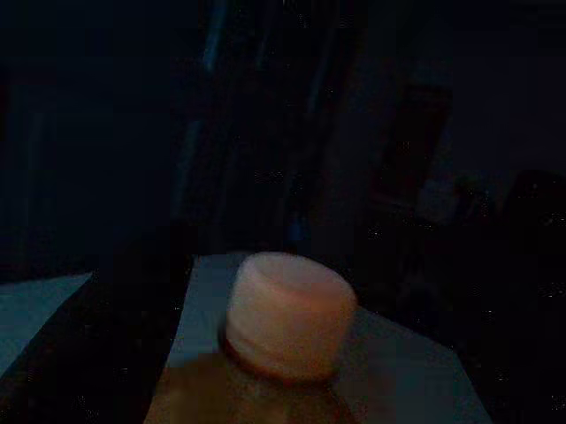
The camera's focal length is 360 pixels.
Measured point to point, the surface at <38, 185> and the surface at <76, 304> are 0.372 m apart.
The scene depth at the surface at <38, 185> is 0.366 m.
The estimated depth of the surface at <377, 351> from the camera is 0.454 m.
The estimated distance from the surface at <377, 351> to the surface at <66, 343> is 0.454 m.
Between the surface at <13, 200> and the surface at <84, 306>, the one that lies farther from the camera is the surface at <13, 200>.
From the look of it, the surface at <55, 349> is 0.056 m from the camera.
